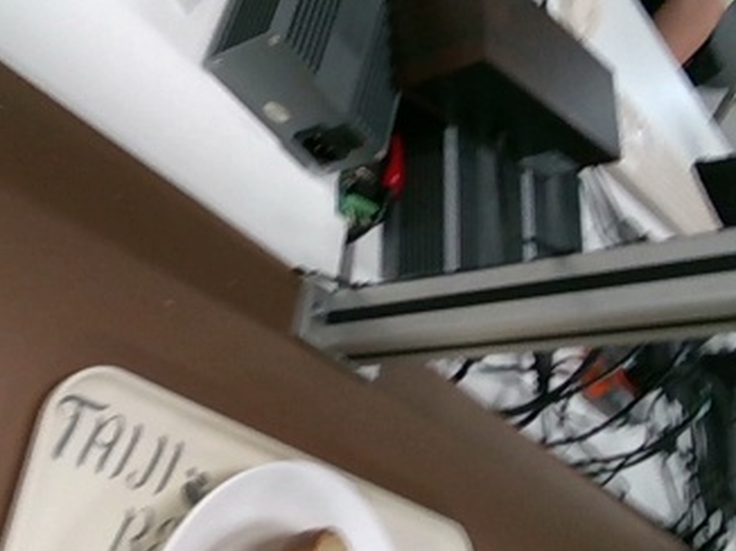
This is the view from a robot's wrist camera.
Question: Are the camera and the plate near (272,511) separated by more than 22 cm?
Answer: Yes

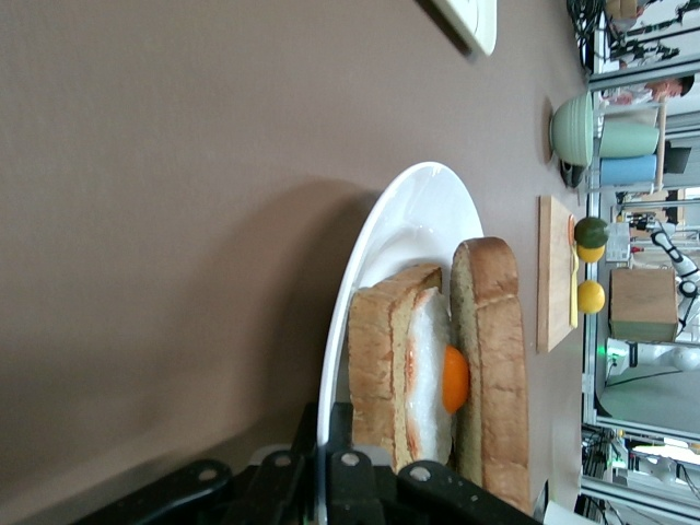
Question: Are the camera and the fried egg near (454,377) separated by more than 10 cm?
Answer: Yes

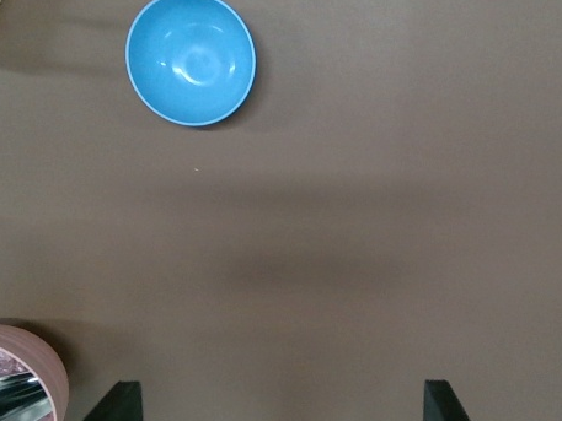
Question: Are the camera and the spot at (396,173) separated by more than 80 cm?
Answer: No

